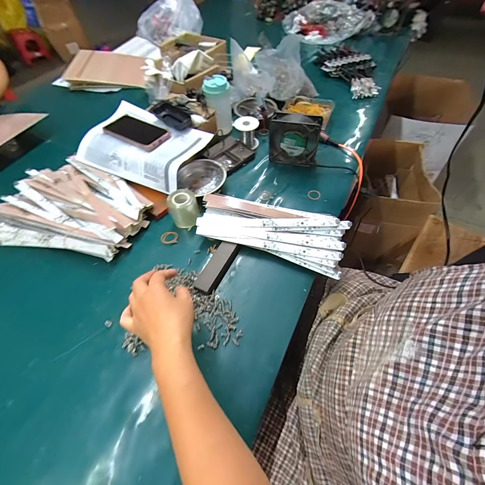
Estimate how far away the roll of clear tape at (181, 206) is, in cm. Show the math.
Edges: (183, 188), (183, 229)
Physical size ≈ 8.8 cm
Size in pixels = 229 − 188 = 41 px
Focal length ≈ 250 px
Depth = focal length × physical size ÷ size in pixels = 250 × 8.8 ÷ 41 = 53.7 cm
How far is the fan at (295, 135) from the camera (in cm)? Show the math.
Edges: (295, 113), (295, 165)
Physical size ≈ 12.8 cm
Size in pixels = 165 − 113 = 52 px
Depth = focal length × physical size ÷ size in pixels = 250 × 12.8 ÷ 52 = 61.5 cm
